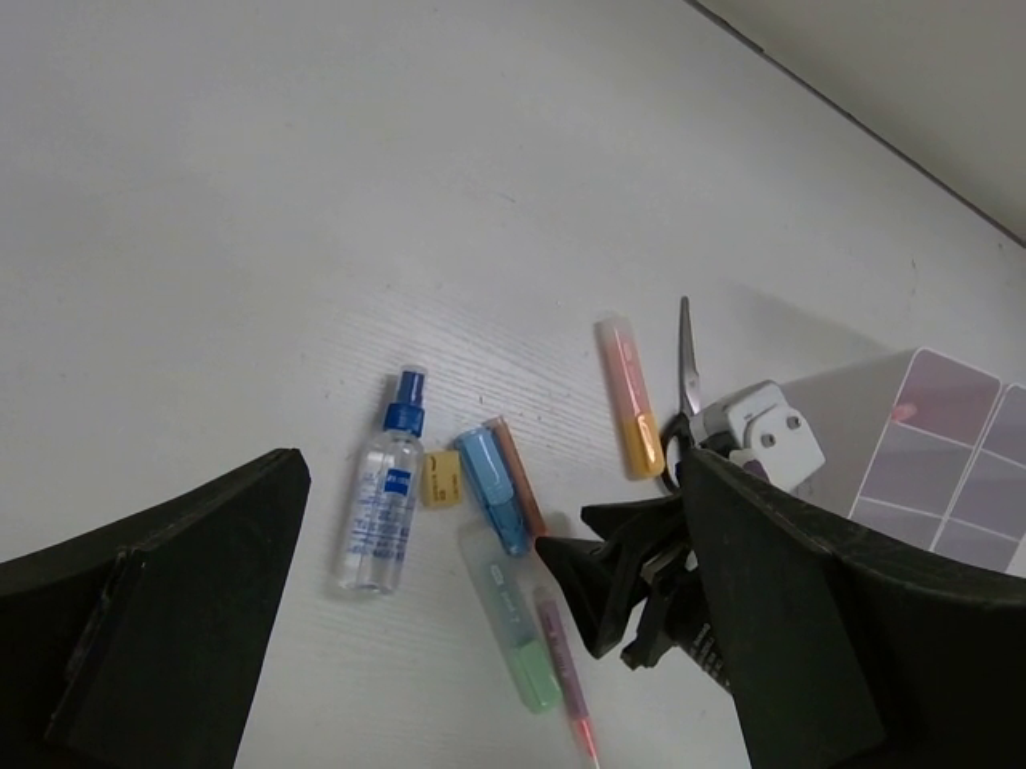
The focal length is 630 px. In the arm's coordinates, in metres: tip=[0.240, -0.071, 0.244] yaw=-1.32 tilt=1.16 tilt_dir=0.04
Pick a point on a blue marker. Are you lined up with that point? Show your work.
Blue marker: pixel (478, 449)
Where the gripper would land if it went straight down: (332, 506)
Offset right in the image ~ 0.084 m
Offset up in the image ~ 0.035 m
Image right, in the arm's axes = (cos(yaw), sin(yaw)) = (cos(-1.32), sin(-1.32)) = (0.248, -0.969)
Image up, in the arm's axes = (-sin(yaw), cos(yaw)) = (0.969, 0.248)
Move = offset right * image right + offset up * image up = 0.084 * (0.248, -0.969) + 0.035 * (0.969, 0.248) = (0.055, -0.073) m
Target = tip + move = (0.240, -0.071) + (0.055, -0.073) = (0.295, -0.144) m
Length of the move = sqrt(0.055**2 + (-0.073)**2) = 0.091 m
Lined up (within 0.02 m)? 0.091 >= 0.02, so no
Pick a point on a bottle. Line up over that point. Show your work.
Bottle: pixel (372, 556)
Where the gripper would land if it went straight down: (332, 506)
Offset right in the image ~ 0.019 m
Offset up in the image ~ -0.028 m
Image right, in the arm's axes = (cos(yaw), sin(yaw)) = (cos(-1.32), sin(-1.32)) = (0.248, -0.969)
Image up, in the arm's axes = (-sin(yaw), cos(yaw)) = (0.969, 0.248)
Move = offset right * image right + offset up * image up = 0.019 * (0.248, -0.969) + (-0.028) * (0.969, 0.248) = (-0.022, -0.025) m
Target = tip + move = (0.240, -0.071) + (-0.022, -0.025) = (0.218, -0.096) m
Length of the move = sqrt((-0.022)**2 + (-0.025)**2) = 0.033 m
Lined up before the move (within 0.02 m)? 0.033 >= 0.02, so no
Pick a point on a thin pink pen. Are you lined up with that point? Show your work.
Thin pink pen: pixel (547, 604)
Where the gripper would land if it went straight down: (332, 506)
Offset right in the image ~ 0.137 m
Offset up in the image ~ -0.061 m
Image right, in the arm's axes = (cos(yaw), sin(yaw)) = (cos(-1.32), sin(-1.32)) = (0.248, -0.969)
Image up, in the arm's axes = (-sin(yaw), cos(yaw)) = (0.969, 0.248)
Move = offset right * image right + offset up * image up = 0.137 * (0.248, -0.969) + (-0.061) * (0.969, 0.248) = (-0.025, -0.148) m
Target = tip + move = (0.240, -0.071) + (-0.025, -0.148) = (0.215, -0.219) m
Length of the move = sqrt((-0.025)**2 + (-0.148)**2) = 0.150 m
Lined up (within 0.02 m)? 0.150 >= 0.02, so no
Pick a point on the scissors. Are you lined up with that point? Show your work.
Scissors: pixel (690, 385)
Where the gripper would land if it went straight down: (332, 506)
Offset right in the image ~ 0.262 m
Offset up in the image ~ 0.094 m
Image right, in the arm's axes = (cos(yaw), sin(yaw)) = (cos(-1.32), sin(-1.32)) = (0.248, -0.969)
Image up, in the arm's axes = (-sin(yaw), cos(yaw)) = (0.969, 0.248)
Move = offset right * image right + offset up * image up = 0.262 * (0.248, -0.969) + 0.094 * (0.969, 0.248) = (0.156, -0.231) m
Target = tip + move = (0.240, -0.071) + (0.156, -0.231) = (0.396, -0.302) m
Length of the move = sqrt(0.156**2 + (-0.231)**2) = 0.279 m
Lined up (within 0.02 m)? 0.279 >= 0.02, so no
